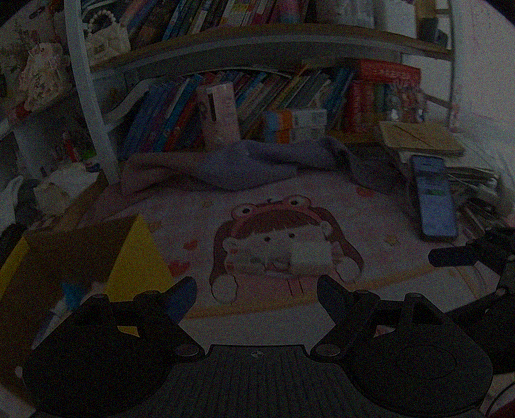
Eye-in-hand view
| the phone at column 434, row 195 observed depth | 325 mm |
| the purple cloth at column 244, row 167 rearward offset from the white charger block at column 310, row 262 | 167 mm |
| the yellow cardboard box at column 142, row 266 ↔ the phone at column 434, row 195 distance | 436 mm |
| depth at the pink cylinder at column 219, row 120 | 473 mm |
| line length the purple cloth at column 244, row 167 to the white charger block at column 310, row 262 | 244 mm |
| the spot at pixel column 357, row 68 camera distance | 513 mm |
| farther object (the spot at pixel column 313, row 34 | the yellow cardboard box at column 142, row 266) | The spot at pixel column 313, row 34 |
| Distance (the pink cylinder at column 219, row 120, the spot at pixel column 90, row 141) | 488 mm |
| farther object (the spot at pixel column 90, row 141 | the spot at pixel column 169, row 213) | The spot at pixel column 90, row 141 |
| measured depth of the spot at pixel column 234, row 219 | 403 mm |
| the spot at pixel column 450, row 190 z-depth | 318 mm |
